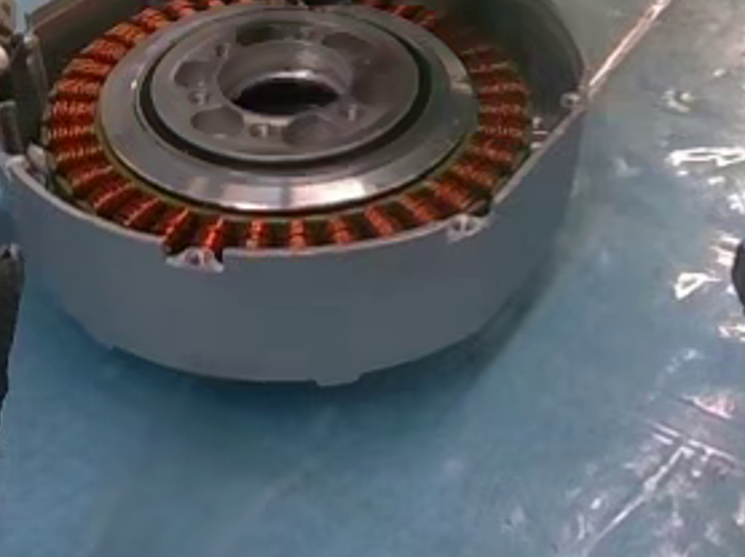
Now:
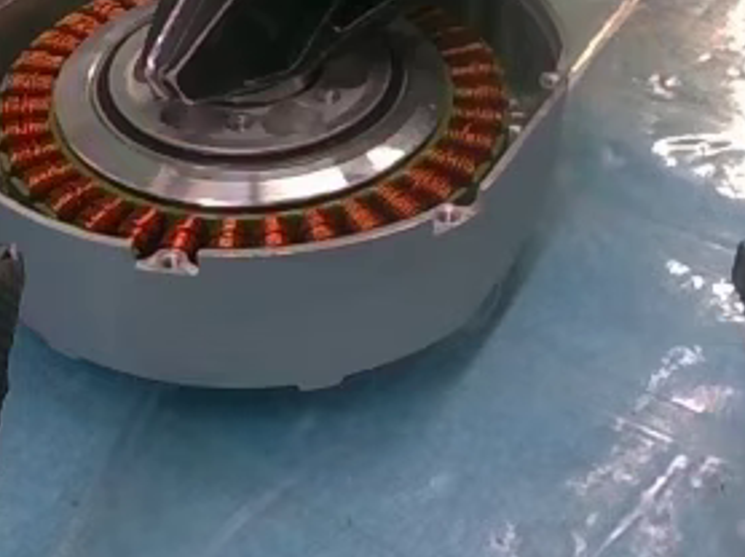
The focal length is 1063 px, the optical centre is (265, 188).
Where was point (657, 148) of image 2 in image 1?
[671, 159]
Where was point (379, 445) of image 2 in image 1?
[397, 432]
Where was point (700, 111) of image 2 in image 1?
[714, 124]
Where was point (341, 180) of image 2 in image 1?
[365, 189]
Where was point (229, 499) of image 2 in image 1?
[255, 478]
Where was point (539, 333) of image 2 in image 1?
[552, 331]
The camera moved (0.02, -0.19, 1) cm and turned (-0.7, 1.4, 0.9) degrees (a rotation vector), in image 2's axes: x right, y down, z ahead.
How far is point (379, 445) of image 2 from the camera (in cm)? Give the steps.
In image 1: (397, 432)
Lens distortion: small
With the camera's turn undone = (397, 432) rotated by (0.7, -1.4, -0.9) degrees = (374, 416)
Parallax in y = 416 - 445 = -29 px
Pixels from centre = 416 - 188 = 228 px
Depth = (focal length * move down - pixels from centre * move ahead) / parallax = (1063 * (-0.19) - 228 * 1) / (-29) = (-201.97 - 228) / (-29) = -429.97 / (-29) = 14.8 cm
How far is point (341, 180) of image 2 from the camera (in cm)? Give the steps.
In image 1: (365, 189)
Lens distortion: small
With the camera's turn undone = (365, 189) rotated by (0.7, -1.4, -0.9) degrees = (339, 175)
Parallax in y = 175 - 180 = -5 px, too small to triangulate
Depth ~ 14.0 cm
